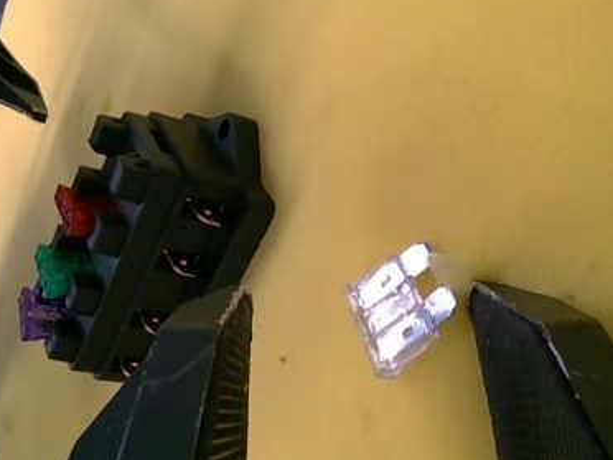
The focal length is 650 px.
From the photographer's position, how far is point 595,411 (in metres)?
0.06

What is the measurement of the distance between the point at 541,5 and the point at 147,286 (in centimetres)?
10.4

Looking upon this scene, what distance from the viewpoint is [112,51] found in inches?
10.01

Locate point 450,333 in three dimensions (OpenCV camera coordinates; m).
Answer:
(0.023, 0.017, 0.104)

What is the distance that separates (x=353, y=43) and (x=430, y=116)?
0.098 ft

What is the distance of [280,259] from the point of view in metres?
0.15

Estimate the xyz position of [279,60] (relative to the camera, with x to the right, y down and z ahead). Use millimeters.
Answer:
(-7, -41, 158)

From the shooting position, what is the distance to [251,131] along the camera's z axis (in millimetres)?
159

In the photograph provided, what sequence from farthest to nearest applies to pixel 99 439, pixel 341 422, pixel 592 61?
1. pixel 341 422
2. pixel 592 61
3. pixel 99 439

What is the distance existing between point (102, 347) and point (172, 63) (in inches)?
3.63

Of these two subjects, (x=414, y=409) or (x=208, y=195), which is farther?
(x=208, y=195)

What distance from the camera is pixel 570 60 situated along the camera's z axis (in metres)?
0.10

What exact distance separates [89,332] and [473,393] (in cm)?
10.0

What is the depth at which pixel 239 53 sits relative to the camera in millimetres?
174

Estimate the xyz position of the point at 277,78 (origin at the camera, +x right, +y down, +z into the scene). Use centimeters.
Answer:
(-0.7, -3.6, 15.8)

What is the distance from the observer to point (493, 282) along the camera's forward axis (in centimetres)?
9.9

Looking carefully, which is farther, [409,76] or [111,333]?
[111,333]

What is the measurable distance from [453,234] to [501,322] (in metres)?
0.03

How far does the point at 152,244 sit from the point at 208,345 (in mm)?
80

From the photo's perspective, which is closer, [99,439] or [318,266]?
[99,439]

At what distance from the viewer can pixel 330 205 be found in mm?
134

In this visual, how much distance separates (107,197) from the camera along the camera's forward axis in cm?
15.9

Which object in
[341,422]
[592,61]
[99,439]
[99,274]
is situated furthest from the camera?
[99,274]
